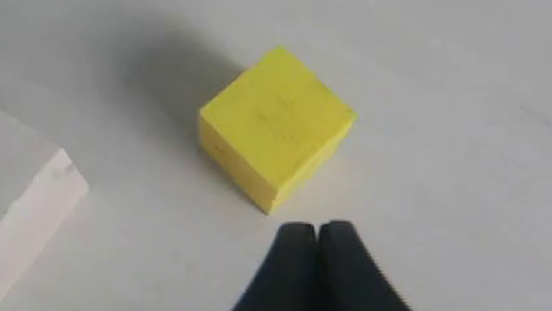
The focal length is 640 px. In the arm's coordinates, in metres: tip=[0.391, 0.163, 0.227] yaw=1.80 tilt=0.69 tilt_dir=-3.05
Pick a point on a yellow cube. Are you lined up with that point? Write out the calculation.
Yellow cube: at (277, 122)
Going straight down, the gripper lands at: (248, 297)
Error right in the picture: about 0.008 m
Error up in the picture: about 0.086 m
Picture right, in the arm's axes = (cos(yaw), sin(yaw)) = (cos(1.80), sin(1.80)) = (-0.227, 0.974)
Picture up, in the arm's axes = (-sin(yaw), cos(yaw)) = (-0.974, -0.227)
Move = error right * picture right + error up * picture up = 0.008 * (-0.227, 0.974) + 0.086 * (-0.974, -0.227) = (-0.086, -0.012) m
Goal = tip + move = (0.391, 0.163) + (-0.086, -0.012) = (0.305, 0.151) m
Distance to move = sqrt((-0.086)^2 + (-0.012)^2) = 0.087 m
Lined up (within 0.02 m)? 0.087 >= 0.02, so no
